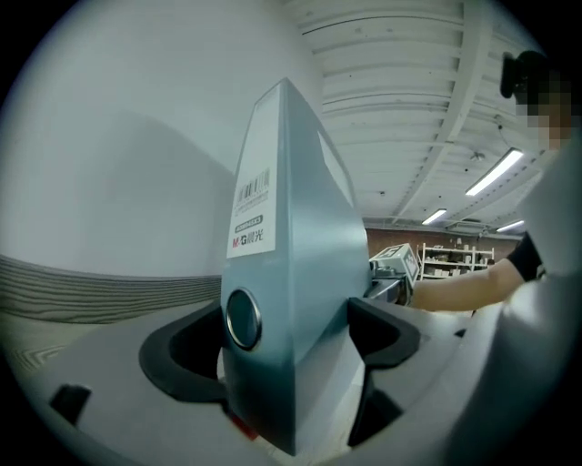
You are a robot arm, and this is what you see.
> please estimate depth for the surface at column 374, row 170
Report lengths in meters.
About 2.14 m
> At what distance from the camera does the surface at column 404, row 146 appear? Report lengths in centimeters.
About 141 cm
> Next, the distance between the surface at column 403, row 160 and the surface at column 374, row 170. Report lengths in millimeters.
About 545 mm
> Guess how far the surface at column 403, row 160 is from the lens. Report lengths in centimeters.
About 167 cm
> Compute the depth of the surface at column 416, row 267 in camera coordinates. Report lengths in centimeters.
About 22 cm
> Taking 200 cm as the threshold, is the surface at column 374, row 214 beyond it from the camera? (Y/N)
Y
